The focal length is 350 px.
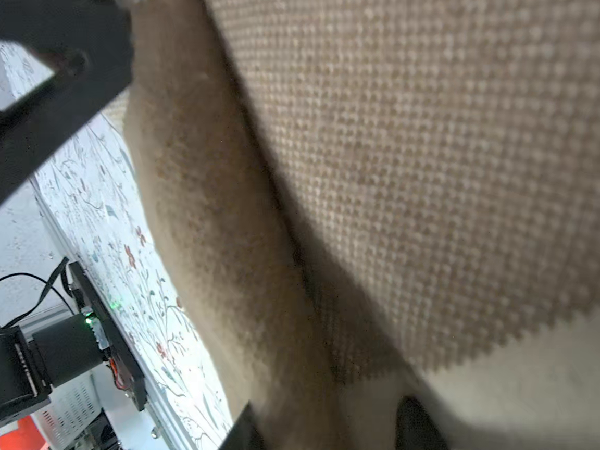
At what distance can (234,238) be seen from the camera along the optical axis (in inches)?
3.29

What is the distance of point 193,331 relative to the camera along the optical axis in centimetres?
22.9

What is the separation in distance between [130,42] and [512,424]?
112 mm

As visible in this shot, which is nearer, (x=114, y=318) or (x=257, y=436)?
(x=257, y=436)

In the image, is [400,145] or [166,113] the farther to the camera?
[166,113]

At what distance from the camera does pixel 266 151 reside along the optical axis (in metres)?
0.088

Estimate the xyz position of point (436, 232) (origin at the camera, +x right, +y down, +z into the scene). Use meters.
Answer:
(0.025, 0.001, 0.062)

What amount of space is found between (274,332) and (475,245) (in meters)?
0.049

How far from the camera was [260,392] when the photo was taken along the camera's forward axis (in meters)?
0.083

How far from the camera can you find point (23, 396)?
1.234 ft

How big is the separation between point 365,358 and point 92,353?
17.13 inches

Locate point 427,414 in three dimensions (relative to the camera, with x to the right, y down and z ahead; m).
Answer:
(0.030, 0.041, 0.080)

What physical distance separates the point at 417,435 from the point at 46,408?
0.919 metres

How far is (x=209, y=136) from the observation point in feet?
0.276

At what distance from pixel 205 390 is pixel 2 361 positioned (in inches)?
10.16

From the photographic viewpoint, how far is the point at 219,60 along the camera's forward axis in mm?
89

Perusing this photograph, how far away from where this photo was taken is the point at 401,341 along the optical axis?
0.076 m

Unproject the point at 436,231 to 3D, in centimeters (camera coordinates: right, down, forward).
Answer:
(2.5, 0.1, 6.2)

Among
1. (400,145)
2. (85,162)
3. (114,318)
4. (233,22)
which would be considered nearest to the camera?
(400,145)

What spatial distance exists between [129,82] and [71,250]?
506 millimetres

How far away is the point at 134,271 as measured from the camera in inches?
11.58

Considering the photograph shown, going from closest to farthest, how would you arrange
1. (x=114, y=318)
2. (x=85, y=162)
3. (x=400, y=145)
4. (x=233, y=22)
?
(x=400, y=145) < (x=233, y=22) < (x=85, y=162) < (x=114, y=318)
